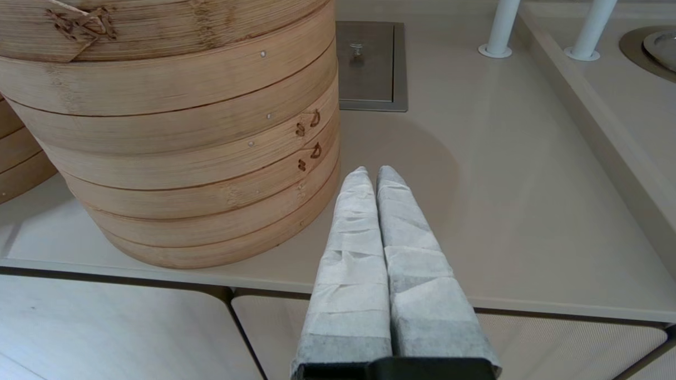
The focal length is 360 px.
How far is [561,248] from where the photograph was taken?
283 mm

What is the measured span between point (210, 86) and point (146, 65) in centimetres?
3.0

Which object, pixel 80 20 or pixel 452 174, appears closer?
pixel 80 20

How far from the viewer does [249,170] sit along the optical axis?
0.225 meters

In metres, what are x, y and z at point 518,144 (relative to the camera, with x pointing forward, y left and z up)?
(0.364, -0.186, 0.046)

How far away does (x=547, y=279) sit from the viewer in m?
0.266

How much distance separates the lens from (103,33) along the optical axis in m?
0.163

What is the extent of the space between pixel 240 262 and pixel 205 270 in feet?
0.090

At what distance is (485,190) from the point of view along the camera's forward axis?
0.327 m

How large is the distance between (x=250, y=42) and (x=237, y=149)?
2.40 inches

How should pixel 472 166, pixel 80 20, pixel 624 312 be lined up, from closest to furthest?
pixel 80 20, pixel 624 312, pixel 472 166

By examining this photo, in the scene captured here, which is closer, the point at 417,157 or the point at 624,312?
the point at 624,312

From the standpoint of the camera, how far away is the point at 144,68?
0.170 meters

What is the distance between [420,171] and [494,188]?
6.9cm

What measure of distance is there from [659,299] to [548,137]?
177mm

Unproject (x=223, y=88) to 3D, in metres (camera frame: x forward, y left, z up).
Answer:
(0.184, 0.059, 0.052)

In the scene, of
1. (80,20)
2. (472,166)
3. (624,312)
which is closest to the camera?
(80,20)

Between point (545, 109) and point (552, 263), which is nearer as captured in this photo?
point (552, 263)

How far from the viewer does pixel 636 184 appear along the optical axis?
31.3cm

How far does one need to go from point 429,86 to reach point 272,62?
0.303 meters

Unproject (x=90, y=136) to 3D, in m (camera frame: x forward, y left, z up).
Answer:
(0.195, 0.134, 0.029)

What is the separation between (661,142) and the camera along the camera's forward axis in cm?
38.9

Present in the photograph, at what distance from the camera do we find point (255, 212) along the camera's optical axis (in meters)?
0.253
